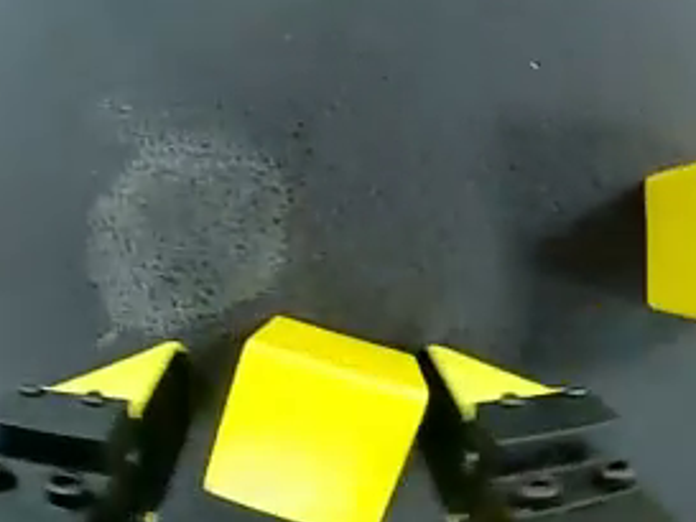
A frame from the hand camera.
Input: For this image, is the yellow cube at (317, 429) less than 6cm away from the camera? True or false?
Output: False.
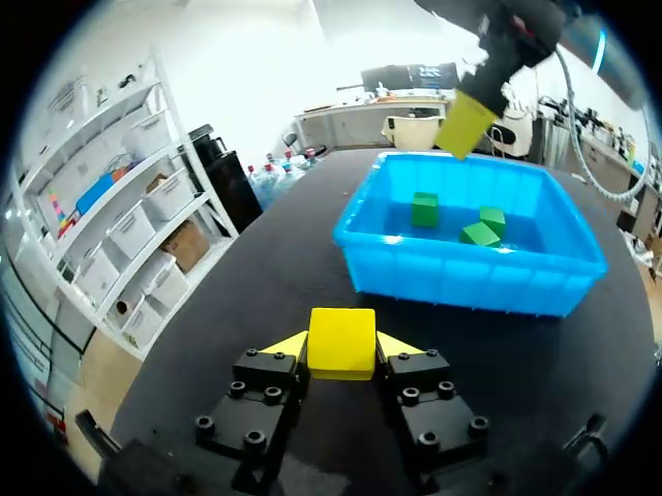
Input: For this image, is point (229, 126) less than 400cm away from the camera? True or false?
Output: True.
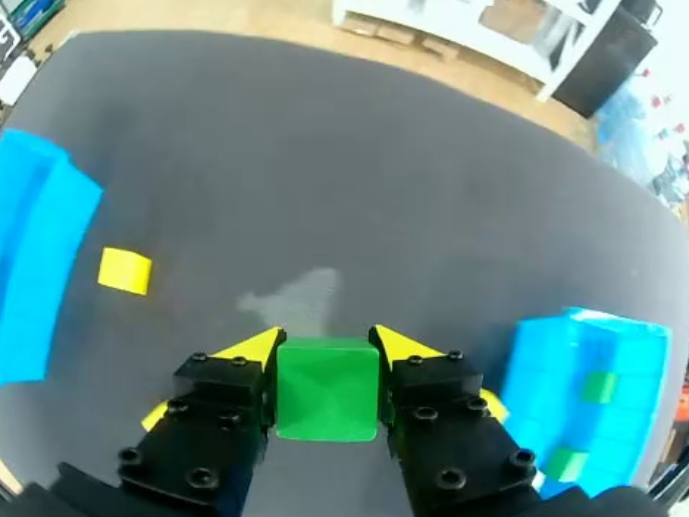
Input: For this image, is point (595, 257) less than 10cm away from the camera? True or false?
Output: False.
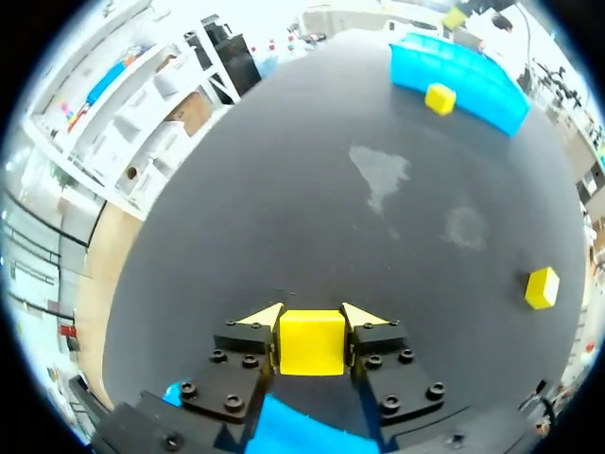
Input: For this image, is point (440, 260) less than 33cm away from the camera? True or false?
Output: True.
